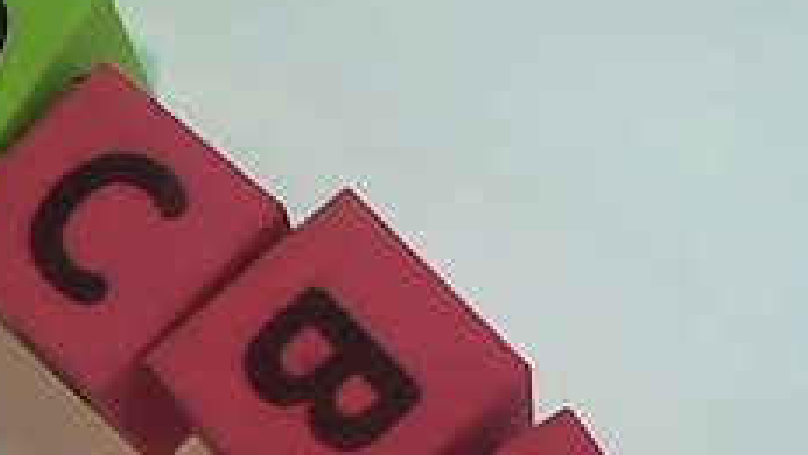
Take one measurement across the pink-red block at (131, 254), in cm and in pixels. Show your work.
Real span ≈ 5.1 cm
Edge pixels: (39, 351), (223, 159)
Span in the image = √((223 − 39)² + (351 − 159)²) = 266 px
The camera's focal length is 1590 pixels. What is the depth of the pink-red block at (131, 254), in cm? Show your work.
Depth = focal length × real span / span in the image = 1590 × 5.1 / 266 = 30.5 cm
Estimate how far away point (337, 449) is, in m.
0.281
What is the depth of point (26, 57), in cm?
31.9
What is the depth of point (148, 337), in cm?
29.4
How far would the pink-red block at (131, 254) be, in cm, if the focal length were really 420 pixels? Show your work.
Depth = focal length × real span / span in the image = 420 × 5.1 / 266 = 8.1 cm
